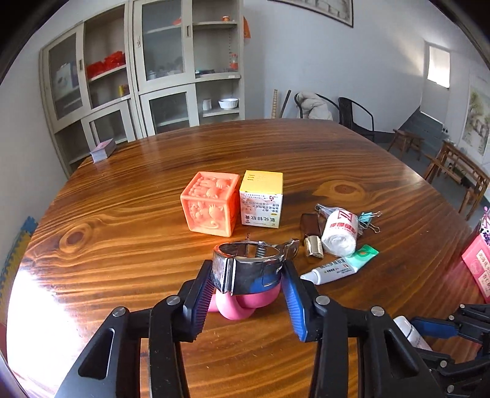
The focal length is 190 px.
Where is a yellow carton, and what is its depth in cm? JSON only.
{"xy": [262, 199], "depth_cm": 19.0}
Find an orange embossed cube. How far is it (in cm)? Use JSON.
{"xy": [211, 204], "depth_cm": 18.6}
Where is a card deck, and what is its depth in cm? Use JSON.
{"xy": [103, 150], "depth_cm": 40.7}
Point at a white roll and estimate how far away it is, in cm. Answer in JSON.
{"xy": [340, 233], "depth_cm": 16.8}
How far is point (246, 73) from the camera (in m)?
1.437
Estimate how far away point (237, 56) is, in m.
1.067
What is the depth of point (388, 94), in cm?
196.1
